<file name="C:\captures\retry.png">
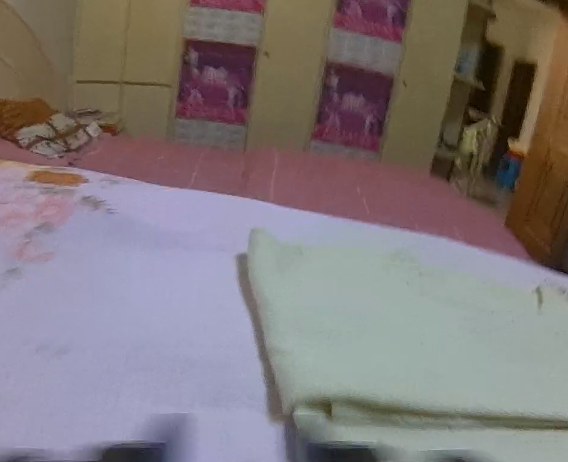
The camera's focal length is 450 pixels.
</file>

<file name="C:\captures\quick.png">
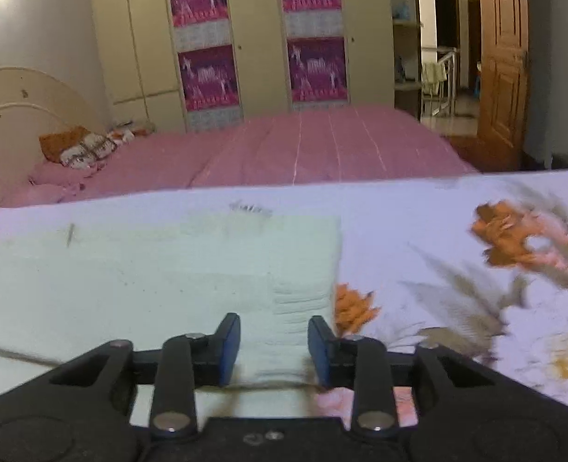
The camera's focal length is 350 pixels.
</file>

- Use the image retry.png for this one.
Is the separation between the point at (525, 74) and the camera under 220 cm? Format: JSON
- {"result": false}
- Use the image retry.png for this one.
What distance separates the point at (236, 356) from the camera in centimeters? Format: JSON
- {"result_cm": 21}
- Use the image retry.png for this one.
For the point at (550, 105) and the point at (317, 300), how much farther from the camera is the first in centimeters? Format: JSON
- {"result_cm": 263}
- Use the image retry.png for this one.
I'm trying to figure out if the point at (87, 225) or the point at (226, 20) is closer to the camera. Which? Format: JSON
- {"result": "point at (87, 225)"}
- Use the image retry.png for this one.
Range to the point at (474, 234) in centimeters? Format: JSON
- {"result_cm": 134}
